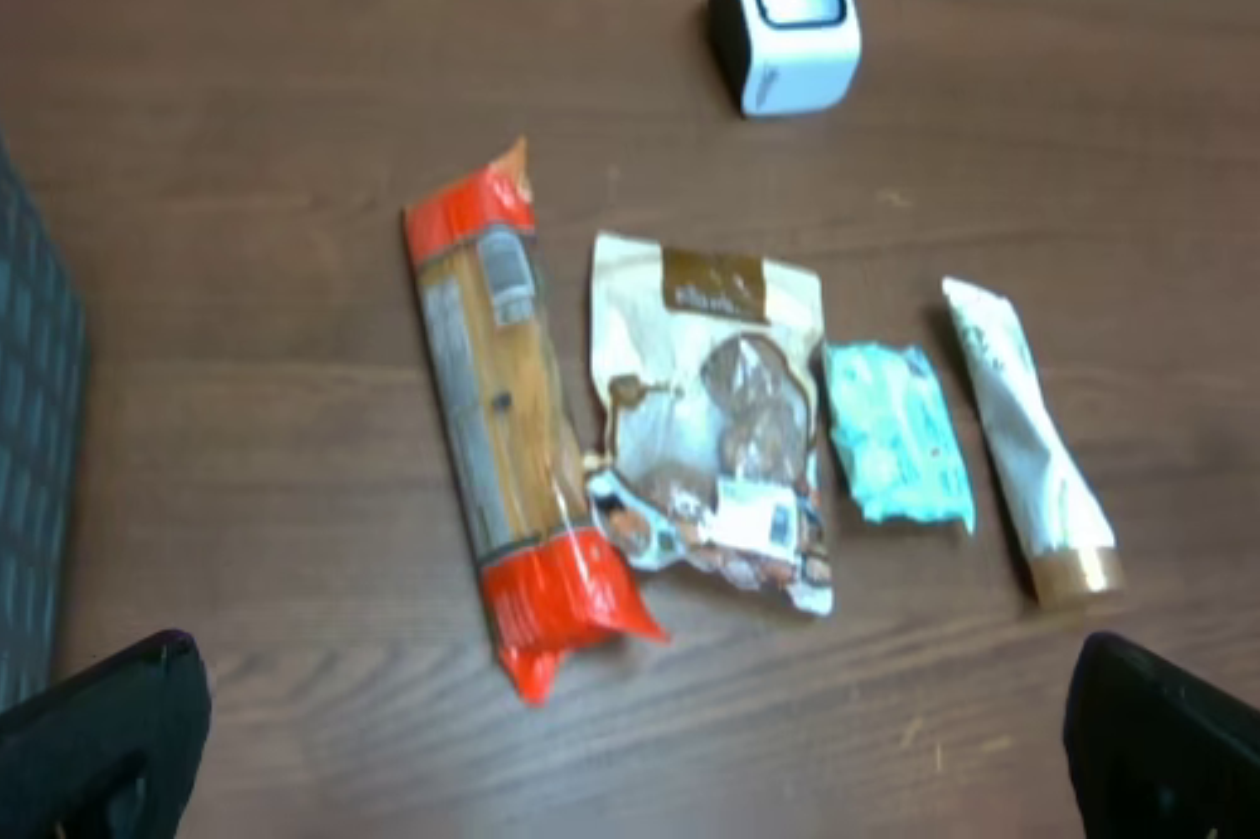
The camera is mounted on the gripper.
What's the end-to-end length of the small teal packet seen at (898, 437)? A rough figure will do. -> 12cm
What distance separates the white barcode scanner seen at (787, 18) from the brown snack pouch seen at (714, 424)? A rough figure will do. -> 30cm
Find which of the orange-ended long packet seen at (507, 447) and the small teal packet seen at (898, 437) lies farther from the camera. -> the small teal packet
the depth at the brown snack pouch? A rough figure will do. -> 48cm
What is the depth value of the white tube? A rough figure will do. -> 49cm
